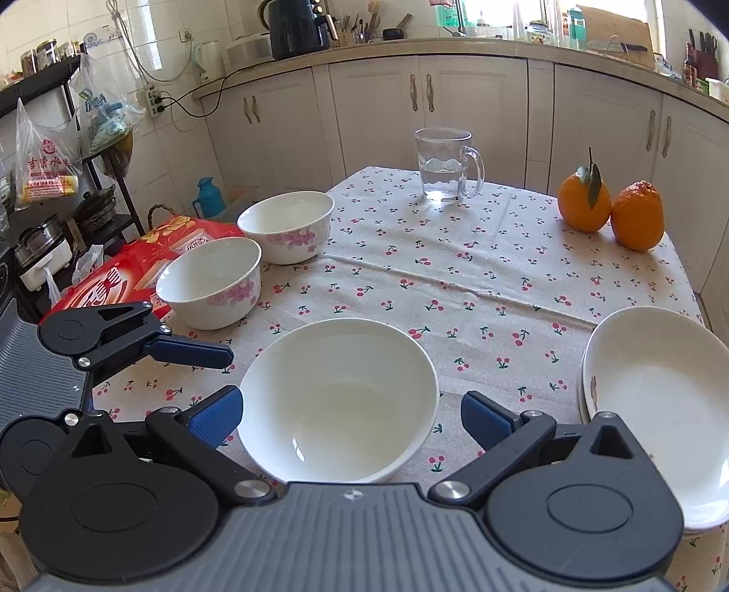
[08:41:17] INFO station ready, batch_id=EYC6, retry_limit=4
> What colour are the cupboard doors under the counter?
White or off-white
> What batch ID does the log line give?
EYC6
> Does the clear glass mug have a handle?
Yes, it does.
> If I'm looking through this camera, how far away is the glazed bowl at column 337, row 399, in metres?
0.203 meters or so.
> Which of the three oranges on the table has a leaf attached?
There are only two oranges on the table, and the left one has the leaf.
